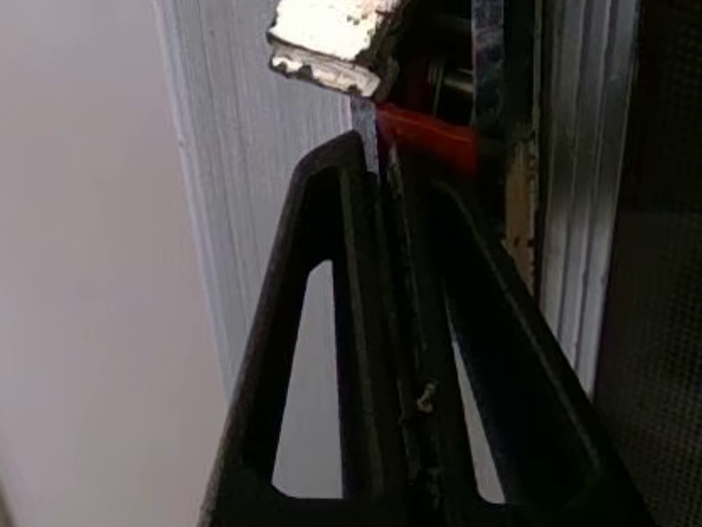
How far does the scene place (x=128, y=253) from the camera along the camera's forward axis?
0.649 meters

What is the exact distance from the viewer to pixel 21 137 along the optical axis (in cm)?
65.6

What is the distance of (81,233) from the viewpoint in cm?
67.5

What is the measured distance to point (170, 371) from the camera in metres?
0.705

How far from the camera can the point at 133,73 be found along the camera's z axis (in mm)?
537
